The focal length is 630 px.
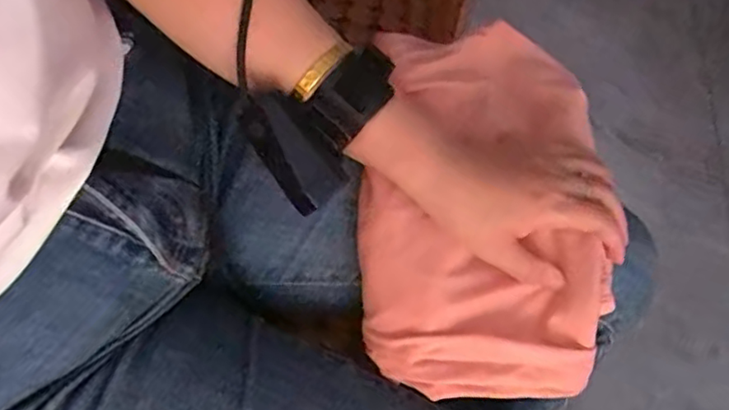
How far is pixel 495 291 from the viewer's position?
39.4 centimetres

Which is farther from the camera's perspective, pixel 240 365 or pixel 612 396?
pixel 612 396

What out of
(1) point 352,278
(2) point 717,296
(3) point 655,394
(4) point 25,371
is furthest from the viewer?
(2) point 717,296

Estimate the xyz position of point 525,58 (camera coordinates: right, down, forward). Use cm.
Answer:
(11.8, -10.8, 45.2)

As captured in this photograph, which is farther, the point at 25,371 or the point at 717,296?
the point at 717,296

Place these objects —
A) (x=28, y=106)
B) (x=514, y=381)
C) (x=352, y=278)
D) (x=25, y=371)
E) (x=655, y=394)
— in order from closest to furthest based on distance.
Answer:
(x=28, y=106) → (x=25, y=371) → (x=514, y=381) → (x=352, y=278) → (x=655, y=394)

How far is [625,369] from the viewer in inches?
31.70

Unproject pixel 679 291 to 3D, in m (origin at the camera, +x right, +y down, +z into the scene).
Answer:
(0.504, 0.139, 0.965)

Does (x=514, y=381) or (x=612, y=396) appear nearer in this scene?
(x=514, y=381)

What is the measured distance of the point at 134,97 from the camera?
1.251ft

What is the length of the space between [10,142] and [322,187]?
0.167m

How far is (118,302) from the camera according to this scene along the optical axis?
368mm

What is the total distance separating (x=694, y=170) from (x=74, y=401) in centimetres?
84.0

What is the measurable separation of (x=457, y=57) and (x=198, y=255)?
22.5 centimetres

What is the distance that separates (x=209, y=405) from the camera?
36.9 centimetres

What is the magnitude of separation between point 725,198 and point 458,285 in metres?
0.664

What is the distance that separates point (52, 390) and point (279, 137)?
186mm

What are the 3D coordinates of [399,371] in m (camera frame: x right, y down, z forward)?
(0.022, 0.104, 0.389)

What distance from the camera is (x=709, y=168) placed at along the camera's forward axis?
0.859 meters

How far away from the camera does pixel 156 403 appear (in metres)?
0.366

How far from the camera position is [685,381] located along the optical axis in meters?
0.782

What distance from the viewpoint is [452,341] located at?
1.253ft
